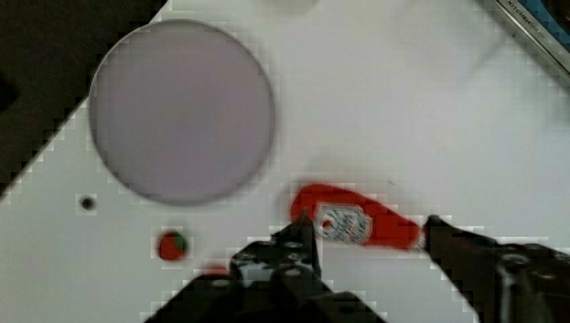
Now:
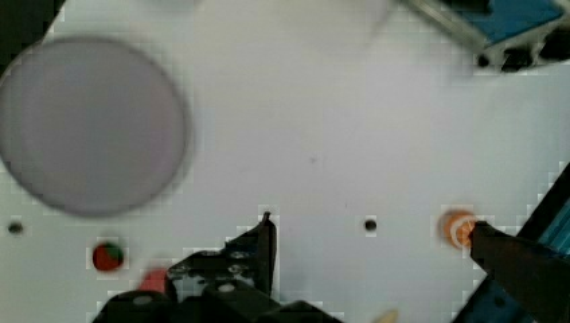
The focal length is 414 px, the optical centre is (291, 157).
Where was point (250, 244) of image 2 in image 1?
on the gripper
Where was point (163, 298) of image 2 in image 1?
on the gripper
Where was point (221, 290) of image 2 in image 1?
on the gripper
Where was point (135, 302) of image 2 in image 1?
on the gripper
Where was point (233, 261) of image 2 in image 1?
on the gripper
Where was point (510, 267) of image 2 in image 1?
on the gripper
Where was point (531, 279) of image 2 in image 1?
on the gripper
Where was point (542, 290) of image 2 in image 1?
on the gripper
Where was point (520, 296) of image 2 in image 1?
on the gripper
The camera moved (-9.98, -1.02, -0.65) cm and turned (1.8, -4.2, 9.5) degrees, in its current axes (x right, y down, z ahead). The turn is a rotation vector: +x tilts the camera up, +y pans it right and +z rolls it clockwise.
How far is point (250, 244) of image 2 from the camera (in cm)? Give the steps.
Match in image 1: it moves with the camera, so can't triangulate
Depth by eye: about 13.2 cm
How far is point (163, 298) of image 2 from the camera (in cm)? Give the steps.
Match in image 1: it moves with the camera, so can't triangulate
Depth by eye: about 9.5 cm
